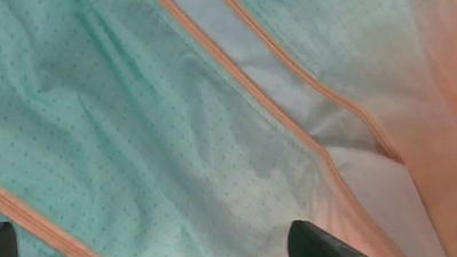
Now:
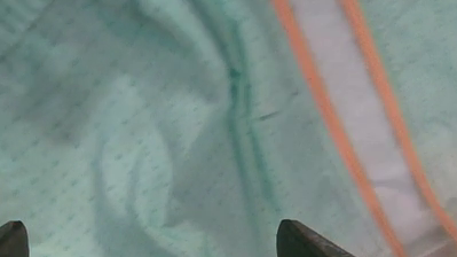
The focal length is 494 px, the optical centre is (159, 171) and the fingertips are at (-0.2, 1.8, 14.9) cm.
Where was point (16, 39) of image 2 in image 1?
out of view
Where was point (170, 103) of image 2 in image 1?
out of view
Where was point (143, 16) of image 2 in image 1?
out of view
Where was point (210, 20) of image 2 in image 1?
out of view
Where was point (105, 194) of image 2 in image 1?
out of view
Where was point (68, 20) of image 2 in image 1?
out of view
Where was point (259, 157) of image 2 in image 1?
[112, 35]
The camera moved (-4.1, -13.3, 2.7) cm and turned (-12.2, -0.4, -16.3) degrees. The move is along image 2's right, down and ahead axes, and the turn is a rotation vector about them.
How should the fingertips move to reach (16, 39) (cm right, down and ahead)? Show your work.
In image 1: out of view, so can't triangulate
Depth ≈ 16.3 cm
Right of the camera = (x - centre x) * depth / focal length = (16 - 159) * 16.3 / 494 = -4.7 cm
Down from the camera = (y - centre y) * depth / focal length = (39 - 171) * 16.3 / 494 = -4.4 cm
Offset = (right, down, depth) - fingertips = (-4.7, -4.4, 16.3) - (-0.2, 1.8, 14.9) = (-4.5, -6.2, 1.4) cm
Between the fingers? no
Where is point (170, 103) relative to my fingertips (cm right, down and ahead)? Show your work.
In image 1: out of view, so can't triangulate
Depth ≈ 19.0 cm
Right of the camera = (x - centre x) * depth / focal length = (170 - 159) * 19.0 / 494 = 0.4 cm
Down from the camera = (y - centre y) * depth / focal length = (103 - 171) * 19.0 / 494 = -2.6 cm
Offset = (right, down, depth) - fingertips = (0.4, -2.6, 19.0) - (-0.2, 1.8, 14.9) = (0.6, -4.4, 4.1) cm
Between the fingers? no
